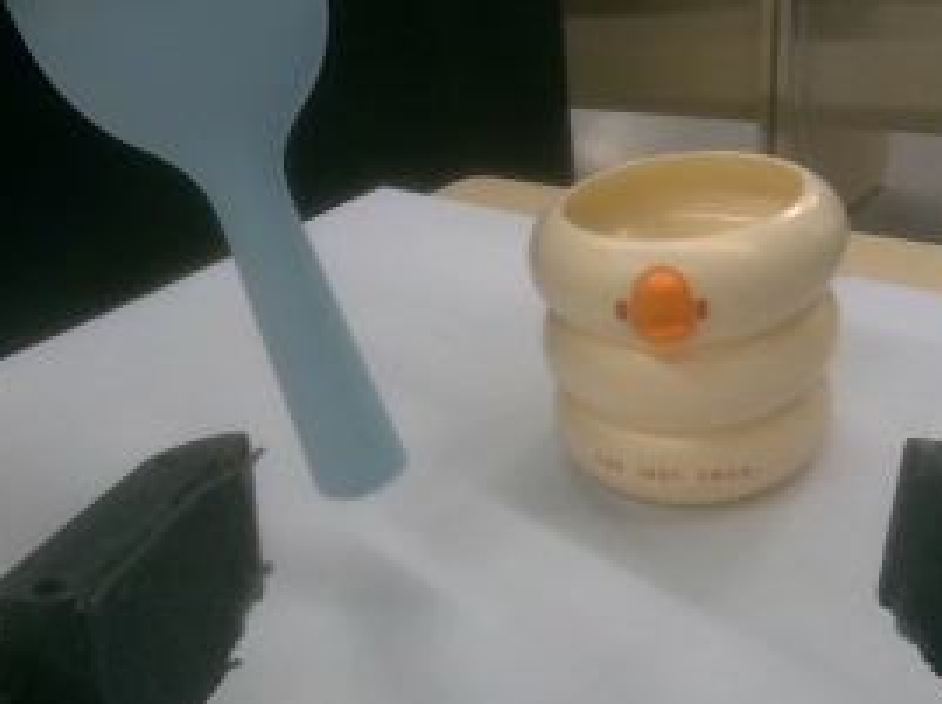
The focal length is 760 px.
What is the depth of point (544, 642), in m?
0.236
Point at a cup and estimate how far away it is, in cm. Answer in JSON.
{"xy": [688, 243], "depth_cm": 21.8}
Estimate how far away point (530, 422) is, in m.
0.333
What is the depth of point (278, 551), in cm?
29.2
